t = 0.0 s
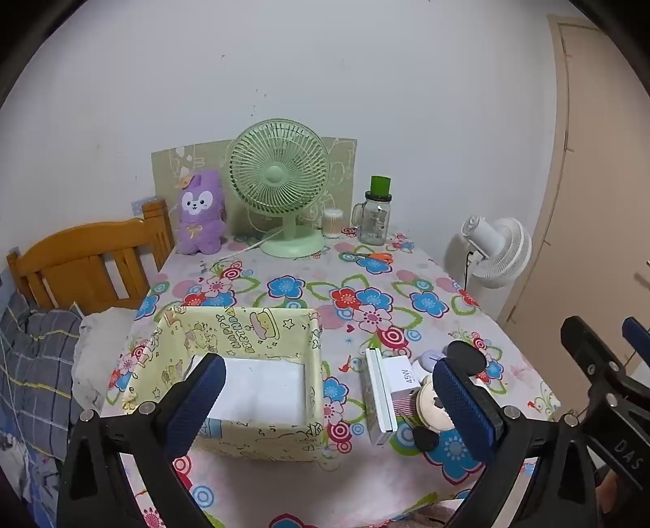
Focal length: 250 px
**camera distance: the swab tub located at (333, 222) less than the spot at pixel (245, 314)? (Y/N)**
N

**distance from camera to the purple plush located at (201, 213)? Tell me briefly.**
Close to 0.559 m.

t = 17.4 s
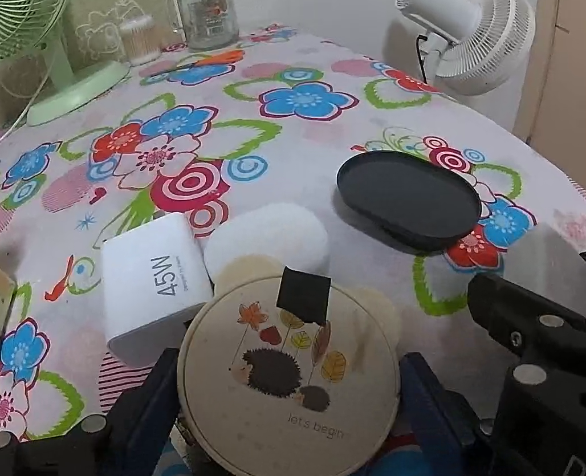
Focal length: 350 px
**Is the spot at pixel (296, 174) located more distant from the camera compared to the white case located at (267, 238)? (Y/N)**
Y

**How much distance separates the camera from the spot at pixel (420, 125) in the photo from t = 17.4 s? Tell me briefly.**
0.242 m from the camera.

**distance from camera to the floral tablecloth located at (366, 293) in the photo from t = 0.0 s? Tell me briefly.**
Approximately 0.497 m.

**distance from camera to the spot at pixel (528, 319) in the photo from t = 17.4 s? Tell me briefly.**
Roughly 0.082 m from the viewpoint.

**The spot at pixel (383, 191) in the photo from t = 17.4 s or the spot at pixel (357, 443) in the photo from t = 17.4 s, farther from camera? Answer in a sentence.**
The spot at pixel (383, 191) in the photo from t = 17.4 s is further.

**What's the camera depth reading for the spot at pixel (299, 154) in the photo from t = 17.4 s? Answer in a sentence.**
The camera is 0.224 m from the spot at pixel (299, 154) in the photo from t = 17.4 s.

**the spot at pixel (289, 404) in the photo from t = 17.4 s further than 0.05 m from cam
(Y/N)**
Y

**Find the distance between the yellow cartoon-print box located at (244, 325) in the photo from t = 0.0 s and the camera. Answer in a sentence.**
The depth is 0.299 m.

